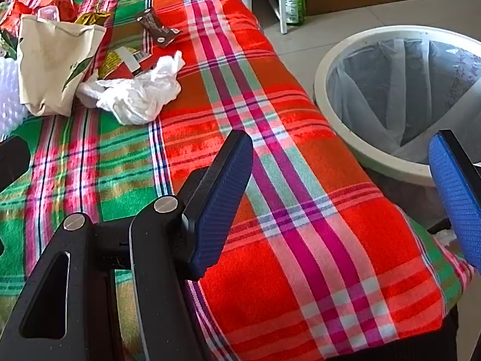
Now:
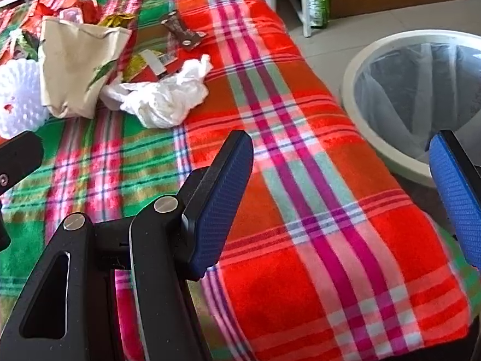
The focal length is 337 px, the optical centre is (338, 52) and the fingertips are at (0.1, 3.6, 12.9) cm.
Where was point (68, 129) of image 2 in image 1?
[46, 127]
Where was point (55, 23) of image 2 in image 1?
[33, 22]
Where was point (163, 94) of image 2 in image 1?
[137, 90]
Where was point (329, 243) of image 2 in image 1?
[301, 236]
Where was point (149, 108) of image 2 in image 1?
[124, 105]
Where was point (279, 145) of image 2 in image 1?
[251, 139]
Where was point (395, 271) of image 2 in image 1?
[367, 263]
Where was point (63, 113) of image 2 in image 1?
[41, 111]
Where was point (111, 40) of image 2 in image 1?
[87, 37]
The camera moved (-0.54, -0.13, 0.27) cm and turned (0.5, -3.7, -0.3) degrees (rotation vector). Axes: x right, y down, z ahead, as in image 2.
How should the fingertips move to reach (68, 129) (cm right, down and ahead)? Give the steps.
Match in image 1: (46, 127)
Lens distortion: too large to triangulate
Depth ~ 20.9 cm
Right of the camera ~ -22.6 cm
Down from the camera ~ 6.4 cm
From the fingertips = (right, down, depth) - fingertips = (-22.6, 6.4, 20.9) - (0.1, 3.6, 12.9) = (-22.7, 2.8, 8.0) cm
Is that point where the fingertips would close? no
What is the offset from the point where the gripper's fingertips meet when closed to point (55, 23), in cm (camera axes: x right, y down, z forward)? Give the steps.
Match in image 1: (33, 22)
Lens distortion: too large to triangulate
Depth ~ 21.4 cm
Right of the camera ~ -24.6 cm
Down from the camera ~ -2.5 cm
From the fingertips = (right, down, depth) - fingertips = (-24.6, -2.5, 21.4) - (0.1, 3.6, 12.9) = (-24.7, -6.1, 8.5) cm
Is that point where the fingertips would close? no
